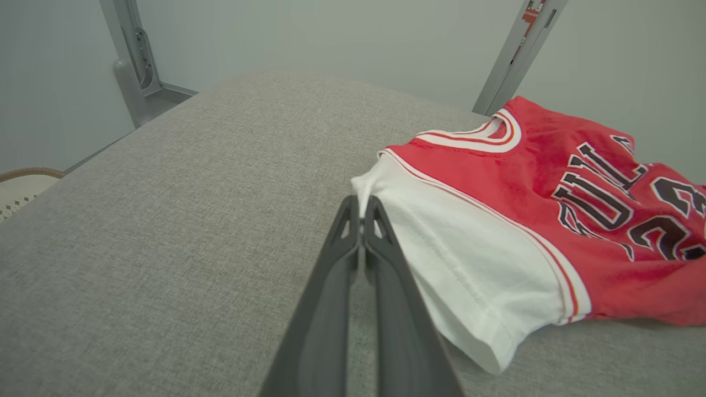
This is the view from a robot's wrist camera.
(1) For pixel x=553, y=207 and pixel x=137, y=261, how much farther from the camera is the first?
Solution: Around 6cm, I think.
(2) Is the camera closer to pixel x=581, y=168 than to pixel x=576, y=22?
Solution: yes
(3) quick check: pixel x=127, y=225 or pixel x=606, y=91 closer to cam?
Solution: I'd say pixel x=127, y=225.
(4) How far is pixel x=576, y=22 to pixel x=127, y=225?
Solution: About 77cm, straight-line.
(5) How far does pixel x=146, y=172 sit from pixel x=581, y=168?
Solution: They're about 35cm apart.
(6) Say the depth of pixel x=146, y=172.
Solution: That's 20cm.
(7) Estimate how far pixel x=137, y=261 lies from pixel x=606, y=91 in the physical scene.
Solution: Around 85cm.
